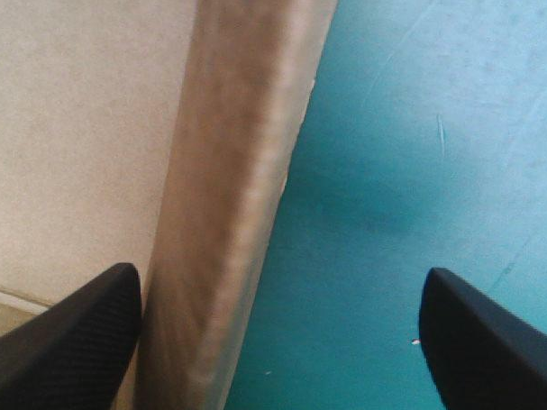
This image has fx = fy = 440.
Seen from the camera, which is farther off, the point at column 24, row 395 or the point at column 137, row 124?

The point at column 137, row 124

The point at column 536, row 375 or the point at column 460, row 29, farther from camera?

The point at column 460, row 29

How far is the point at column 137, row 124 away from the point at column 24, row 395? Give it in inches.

4.0 in

